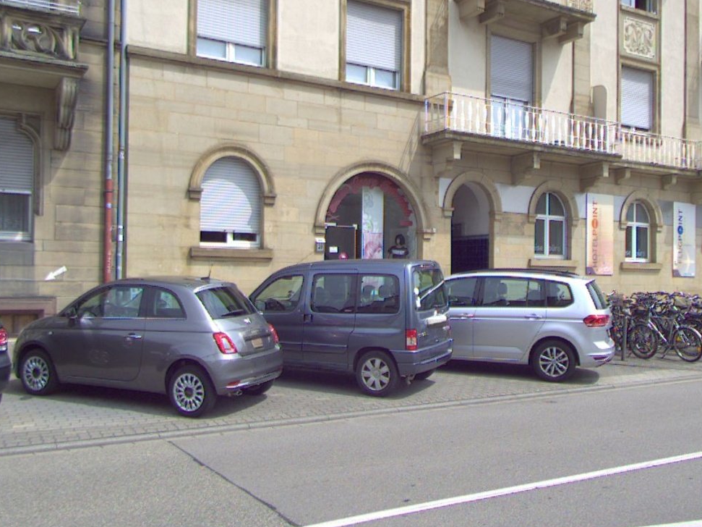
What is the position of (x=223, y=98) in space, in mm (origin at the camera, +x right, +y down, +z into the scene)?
(-2637, -3282, 14770)

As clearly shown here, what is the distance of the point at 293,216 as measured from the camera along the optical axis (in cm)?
1554

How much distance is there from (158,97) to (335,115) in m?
4.00

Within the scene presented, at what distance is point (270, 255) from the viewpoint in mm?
15227

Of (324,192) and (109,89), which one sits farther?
(324,192)

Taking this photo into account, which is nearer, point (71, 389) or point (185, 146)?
point (71, 389)

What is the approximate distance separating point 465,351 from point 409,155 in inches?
269

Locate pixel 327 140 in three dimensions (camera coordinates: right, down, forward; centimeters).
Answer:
(-53, -266, 1594)

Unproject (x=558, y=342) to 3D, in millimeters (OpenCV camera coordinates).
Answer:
(3202, 1166, 10959)

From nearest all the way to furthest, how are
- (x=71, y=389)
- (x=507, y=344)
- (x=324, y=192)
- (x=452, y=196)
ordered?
(x=71, y=389) → (x=507, y=344) → (x=324, y=192) → (x=452, y=196)

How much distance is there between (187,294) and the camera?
8295 mm

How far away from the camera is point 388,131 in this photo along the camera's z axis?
16824mm

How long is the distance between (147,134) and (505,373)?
26.6ft

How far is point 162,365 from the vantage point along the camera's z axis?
8.31 meters

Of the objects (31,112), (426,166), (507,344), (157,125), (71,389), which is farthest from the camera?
(426,166)

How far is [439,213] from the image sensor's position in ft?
57.5

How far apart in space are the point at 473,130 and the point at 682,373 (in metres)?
7.40

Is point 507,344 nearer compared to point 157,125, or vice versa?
point 507,344

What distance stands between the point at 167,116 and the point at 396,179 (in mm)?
5590

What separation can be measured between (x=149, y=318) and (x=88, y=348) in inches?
38.2

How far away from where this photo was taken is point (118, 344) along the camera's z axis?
27.4ft

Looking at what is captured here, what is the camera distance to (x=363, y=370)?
963cm

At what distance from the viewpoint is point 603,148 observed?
1920cm
